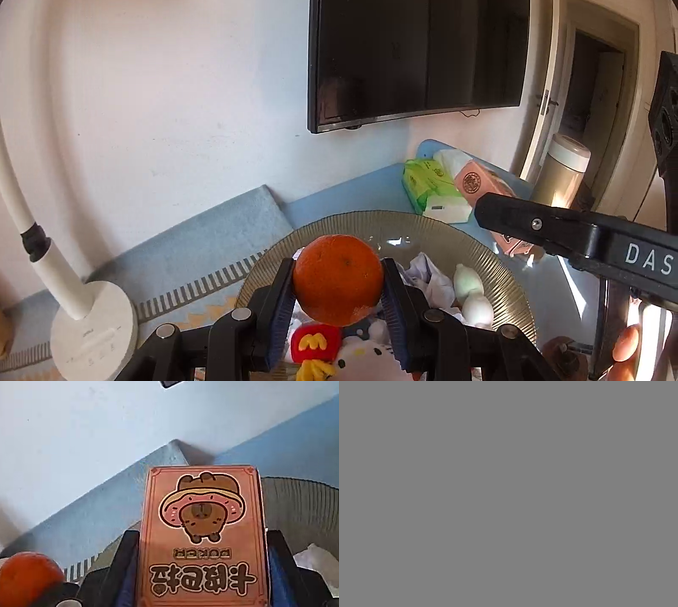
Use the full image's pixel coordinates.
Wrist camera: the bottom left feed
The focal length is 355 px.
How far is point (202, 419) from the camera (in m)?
0.442
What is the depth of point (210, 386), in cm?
42.3
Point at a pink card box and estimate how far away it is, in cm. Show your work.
Position in the image: (202, 548)
Edges: (138, 549), (266, 549)
Size in pixels = 266 − 138 = 128 px
Real size ≈ 4.1 cm
Distance = focal length × real size / size in pixels = 355 × 4.1 / 128 = 11.4 cm
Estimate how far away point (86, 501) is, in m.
0.454
